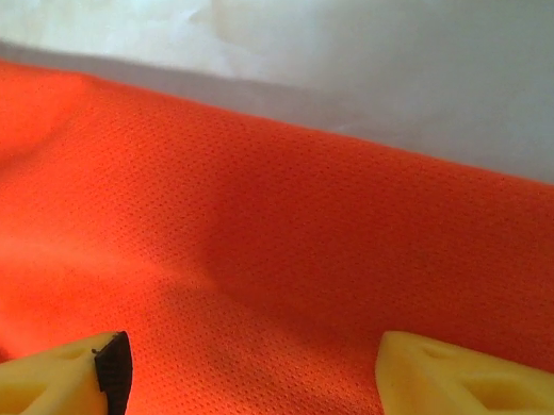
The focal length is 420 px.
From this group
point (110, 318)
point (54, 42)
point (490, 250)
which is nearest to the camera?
point (490, 250)

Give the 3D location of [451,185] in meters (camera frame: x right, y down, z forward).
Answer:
(0.036, -0.005, 0.088)

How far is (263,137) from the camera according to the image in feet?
0.344

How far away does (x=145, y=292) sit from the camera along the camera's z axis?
0.379 feet

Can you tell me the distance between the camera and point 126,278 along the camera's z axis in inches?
4.64

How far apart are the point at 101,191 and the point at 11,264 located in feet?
0.157

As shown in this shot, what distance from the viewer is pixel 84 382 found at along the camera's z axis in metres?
0.070

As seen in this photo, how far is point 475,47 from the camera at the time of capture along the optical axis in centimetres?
8.6

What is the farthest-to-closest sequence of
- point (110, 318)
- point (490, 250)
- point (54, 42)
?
point (54, 42) → point (110, 318) → point (490, 250)

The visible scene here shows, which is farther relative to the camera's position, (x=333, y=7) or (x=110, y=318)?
(x=110, y=318)

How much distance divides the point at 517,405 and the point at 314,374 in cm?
4.2

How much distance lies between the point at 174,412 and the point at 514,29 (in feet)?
0.388

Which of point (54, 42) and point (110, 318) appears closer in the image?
point (110, 318)

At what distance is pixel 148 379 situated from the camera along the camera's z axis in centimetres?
11.3

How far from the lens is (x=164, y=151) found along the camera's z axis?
0.113 meters

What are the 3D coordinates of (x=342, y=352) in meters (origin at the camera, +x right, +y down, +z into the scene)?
(0.015, 0.033, 0.098)

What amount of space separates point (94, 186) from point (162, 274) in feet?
0.114

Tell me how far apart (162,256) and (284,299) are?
3.5cm

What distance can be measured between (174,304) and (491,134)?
86 millimetres

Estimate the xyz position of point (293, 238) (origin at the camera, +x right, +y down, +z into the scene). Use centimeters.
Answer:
(0.4, 0.8, 10.2)

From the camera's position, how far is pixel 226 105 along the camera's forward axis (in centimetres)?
11.3

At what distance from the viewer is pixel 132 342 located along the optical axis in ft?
0.381

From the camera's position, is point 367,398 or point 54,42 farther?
point 54,42
